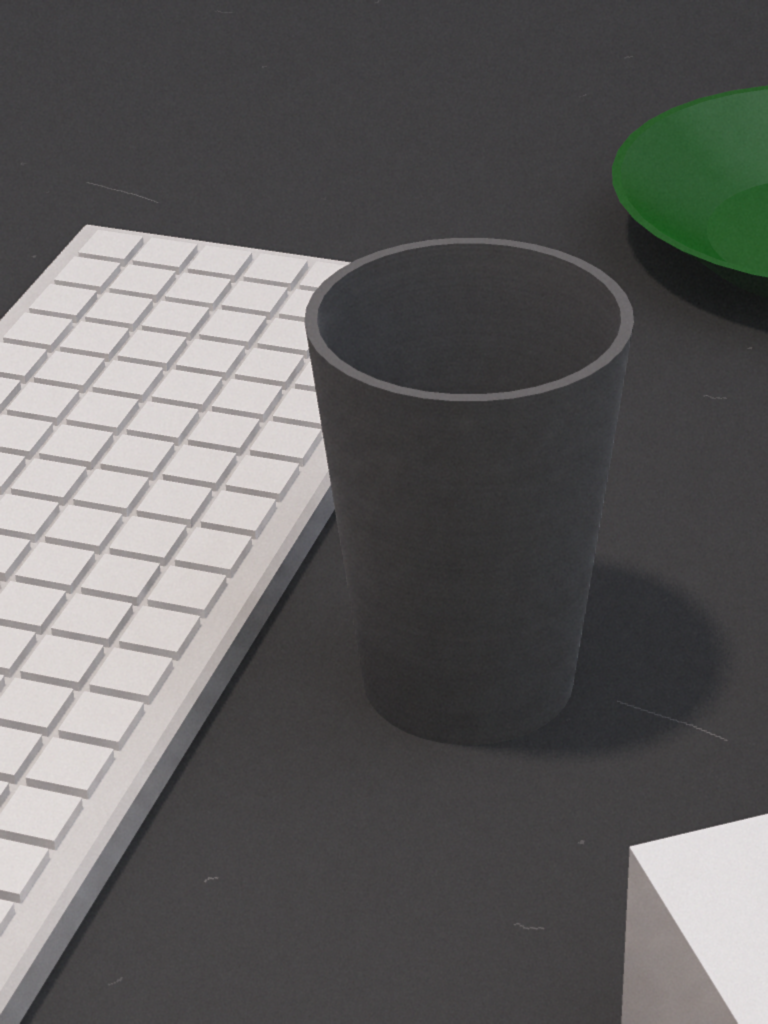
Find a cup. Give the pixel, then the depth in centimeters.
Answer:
(468, 473), 60.3 centimeters

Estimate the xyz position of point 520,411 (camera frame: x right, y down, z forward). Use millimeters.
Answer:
(31, -23, 593)

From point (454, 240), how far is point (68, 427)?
0.156m

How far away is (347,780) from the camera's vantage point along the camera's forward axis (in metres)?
0.649

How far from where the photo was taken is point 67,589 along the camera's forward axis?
693 millimetres

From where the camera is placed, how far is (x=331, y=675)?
685mm

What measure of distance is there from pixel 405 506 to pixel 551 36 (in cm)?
45.2

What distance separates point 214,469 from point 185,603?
64 millimetres

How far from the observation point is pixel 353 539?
0.637 metres

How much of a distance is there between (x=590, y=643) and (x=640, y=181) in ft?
0.766

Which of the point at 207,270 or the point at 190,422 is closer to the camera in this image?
the point at 190,422

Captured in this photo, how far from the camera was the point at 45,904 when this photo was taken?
593 mm

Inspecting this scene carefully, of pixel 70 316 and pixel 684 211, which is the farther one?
pixel 684 211

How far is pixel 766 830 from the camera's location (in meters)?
0.552

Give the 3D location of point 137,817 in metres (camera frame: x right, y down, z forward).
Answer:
(-0.059, 0.074, 0.630)

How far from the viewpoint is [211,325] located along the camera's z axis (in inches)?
31.66

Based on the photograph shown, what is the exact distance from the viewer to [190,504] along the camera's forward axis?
722mm

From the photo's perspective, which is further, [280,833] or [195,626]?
[195,626]
